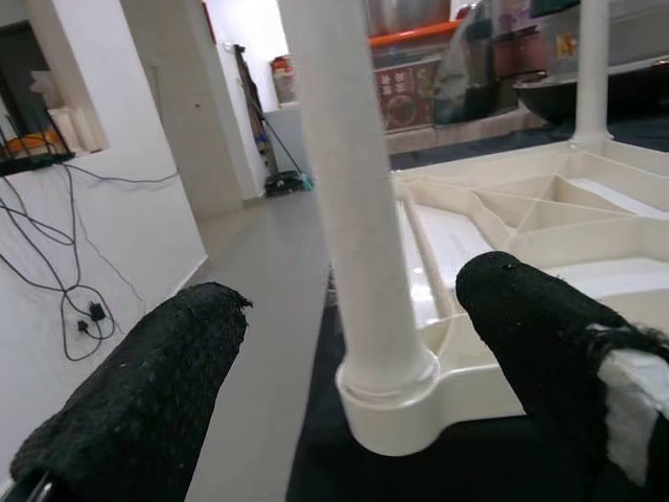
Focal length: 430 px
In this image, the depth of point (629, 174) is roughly 44.0cm.
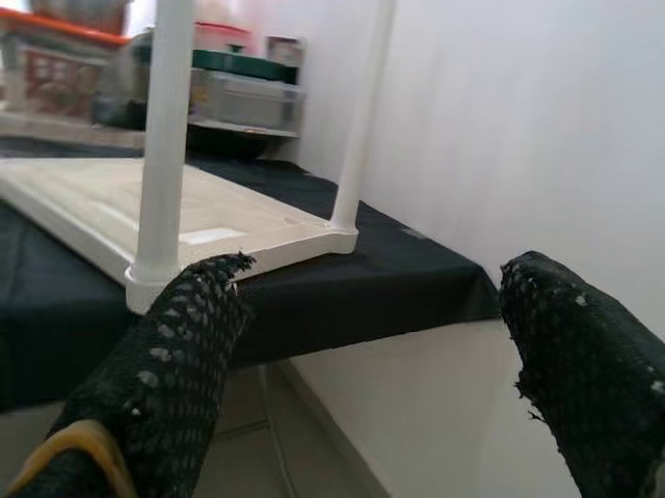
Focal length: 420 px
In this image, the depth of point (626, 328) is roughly 6.7cm.
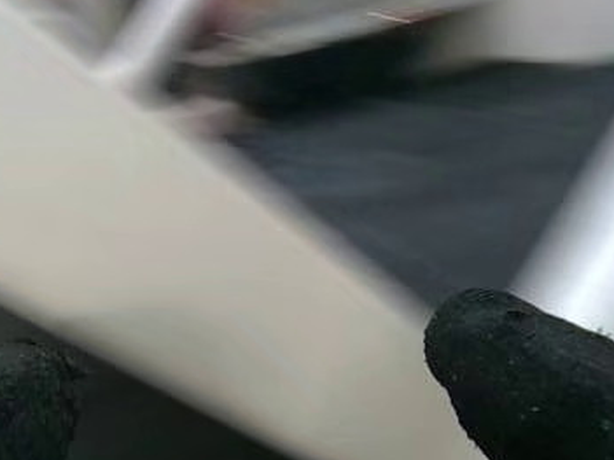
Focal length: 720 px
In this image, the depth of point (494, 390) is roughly 8.8cm.
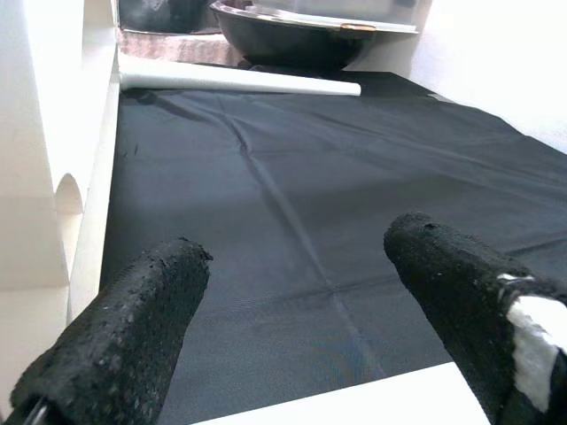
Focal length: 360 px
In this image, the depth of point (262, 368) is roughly 17.5cm.
